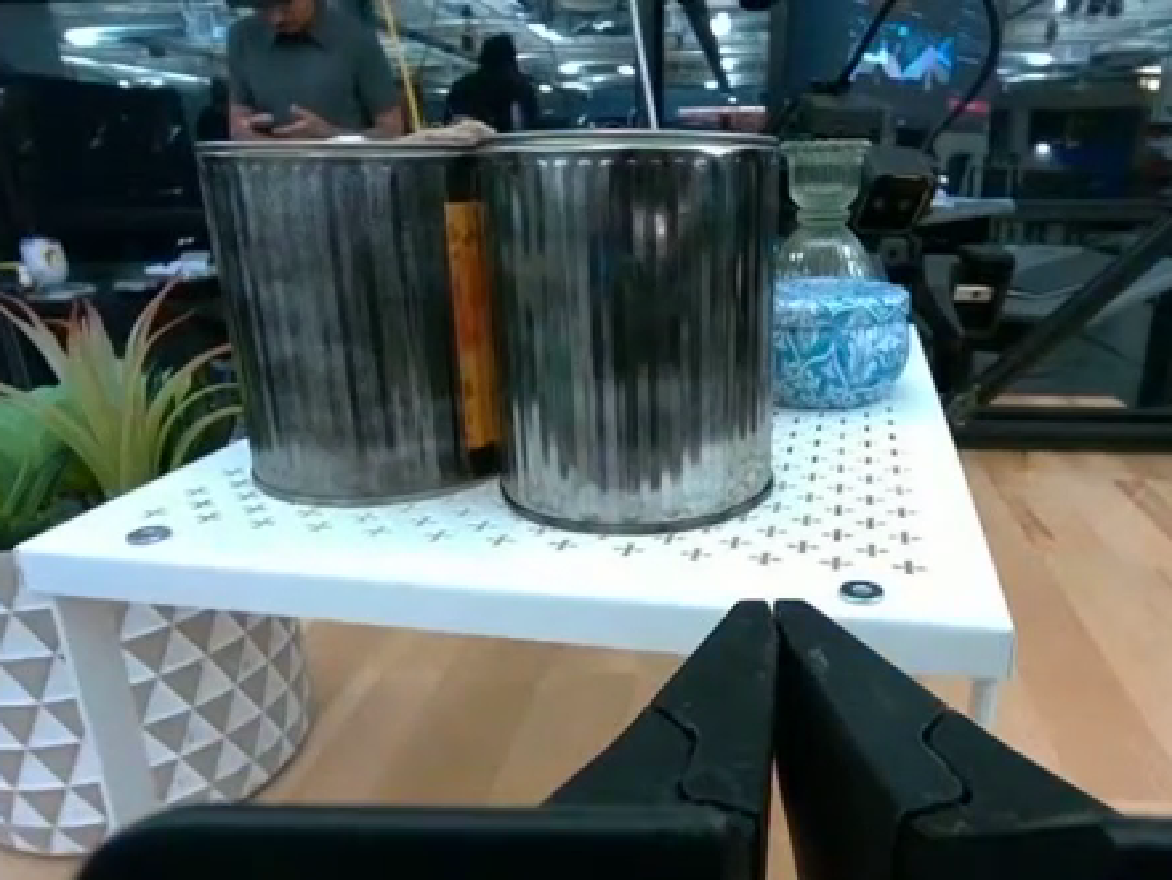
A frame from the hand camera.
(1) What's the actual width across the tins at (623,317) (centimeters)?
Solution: 6.5
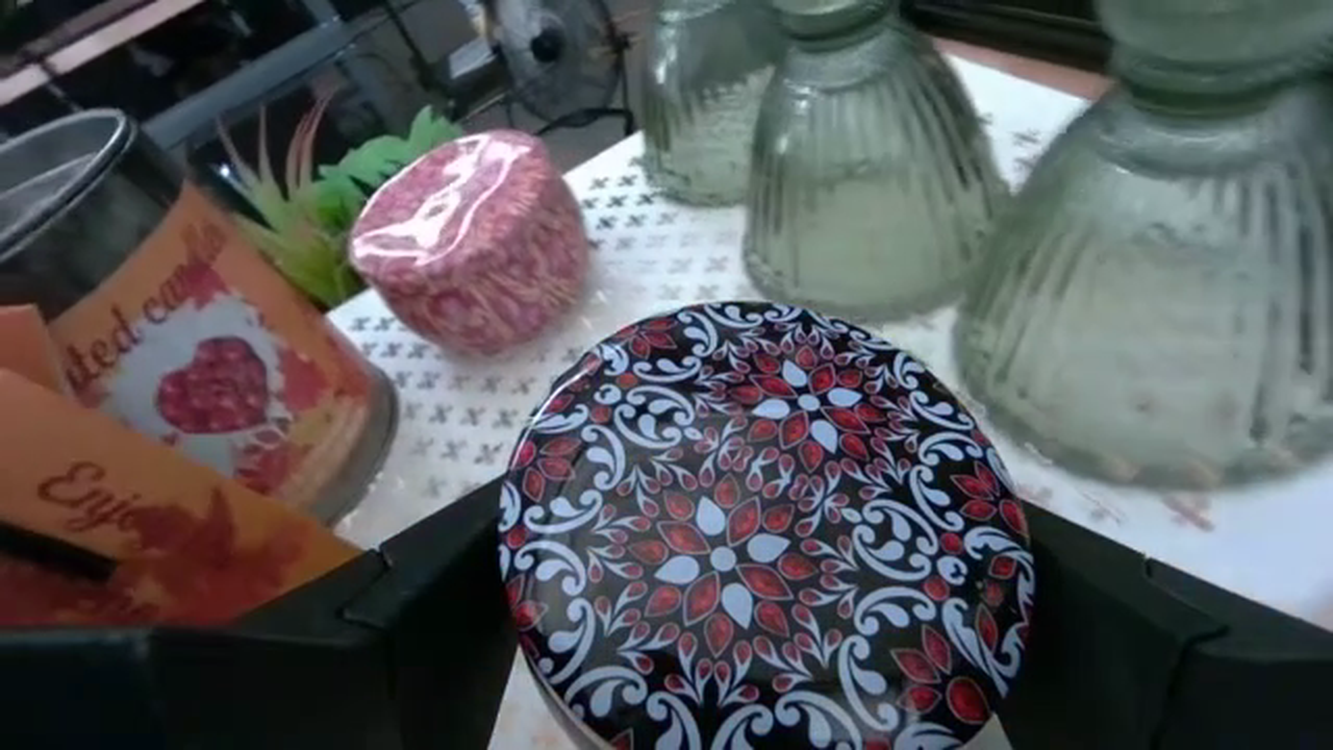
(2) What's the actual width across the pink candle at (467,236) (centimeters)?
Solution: 5.9
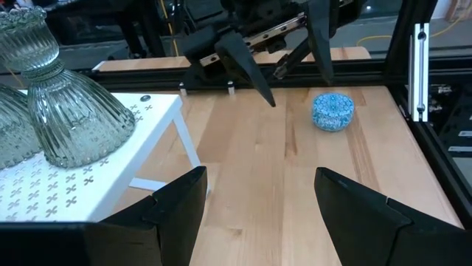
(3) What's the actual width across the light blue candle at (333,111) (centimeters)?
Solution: 6.0
